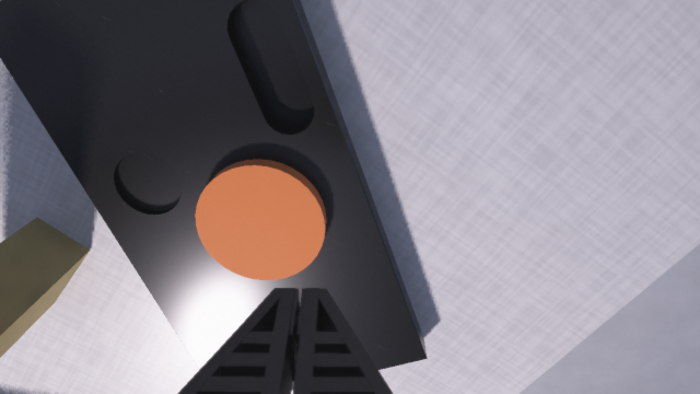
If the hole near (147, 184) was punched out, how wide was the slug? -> 1.1 in.
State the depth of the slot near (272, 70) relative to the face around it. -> 0.3 in.
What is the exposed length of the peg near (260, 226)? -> 0.3 in.
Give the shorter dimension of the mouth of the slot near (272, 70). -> 0.8 in.
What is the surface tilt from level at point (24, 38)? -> 0°.
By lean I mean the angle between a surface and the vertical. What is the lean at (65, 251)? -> 0°.
